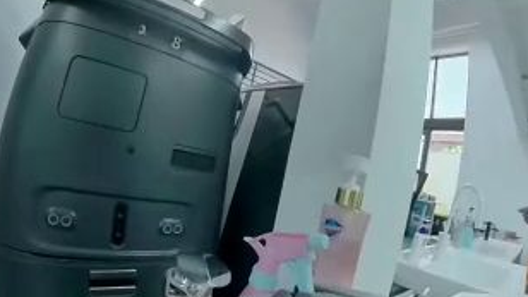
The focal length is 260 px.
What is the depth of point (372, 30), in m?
0.49
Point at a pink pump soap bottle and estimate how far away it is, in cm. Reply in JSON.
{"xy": [345, 224], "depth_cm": 33.4}
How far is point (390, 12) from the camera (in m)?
0.46
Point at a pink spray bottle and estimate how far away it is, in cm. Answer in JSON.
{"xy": [285, 256], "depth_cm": 24.0}
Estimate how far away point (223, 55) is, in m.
0.59
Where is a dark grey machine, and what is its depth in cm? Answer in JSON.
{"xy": [117, 133], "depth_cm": 45.5}
